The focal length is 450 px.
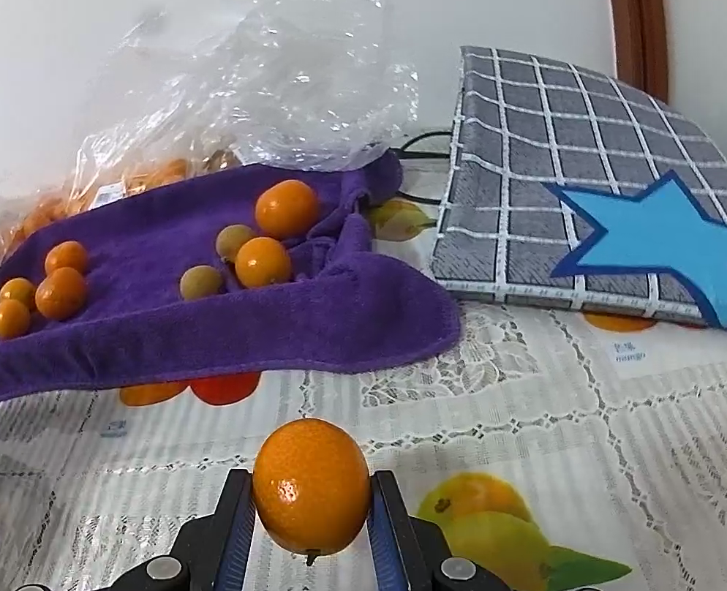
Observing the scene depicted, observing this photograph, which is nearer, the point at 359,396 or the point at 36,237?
the point at 359,396

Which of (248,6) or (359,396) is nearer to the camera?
(359,396)

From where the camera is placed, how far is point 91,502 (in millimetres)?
153

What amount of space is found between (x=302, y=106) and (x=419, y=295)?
0.842 ft

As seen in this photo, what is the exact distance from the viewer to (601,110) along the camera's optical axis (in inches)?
12.85

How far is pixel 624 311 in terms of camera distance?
0.197m

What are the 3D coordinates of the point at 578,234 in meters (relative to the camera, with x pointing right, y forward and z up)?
(0.121, 0.233, 0.038)

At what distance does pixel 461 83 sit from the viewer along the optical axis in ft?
1.210

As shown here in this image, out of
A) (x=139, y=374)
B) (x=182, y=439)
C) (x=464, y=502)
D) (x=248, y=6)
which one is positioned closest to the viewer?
(x=464, y=502)

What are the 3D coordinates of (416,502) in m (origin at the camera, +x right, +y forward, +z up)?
(0.020, 0.143, -0.071)

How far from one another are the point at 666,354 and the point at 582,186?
5.49 inches

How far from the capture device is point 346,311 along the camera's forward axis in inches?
7.57

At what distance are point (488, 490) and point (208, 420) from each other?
0.405 ft

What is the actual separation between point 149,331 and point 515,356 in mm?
171

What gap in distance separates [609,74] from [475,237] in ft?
1.522

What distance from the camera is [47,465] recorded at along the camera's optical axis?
0.569 ft

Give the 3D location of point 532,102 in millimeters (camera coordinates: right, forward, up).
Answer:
(145, 342, 168)

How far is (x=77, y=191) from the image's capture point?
0.456 meters

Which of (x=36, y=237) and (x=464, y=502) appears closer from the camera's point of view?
(x=464, y=502)

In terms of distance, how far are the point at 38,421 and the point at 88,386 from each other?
4.0 cm

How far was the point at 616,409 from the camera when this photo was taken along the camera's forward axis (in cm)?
16.1

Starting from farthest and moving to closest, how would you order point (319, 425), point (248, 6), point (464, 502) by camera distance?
point (248, 6) → point (464, 502) → point (319, 425)

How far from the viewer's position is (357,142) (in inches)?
13.03
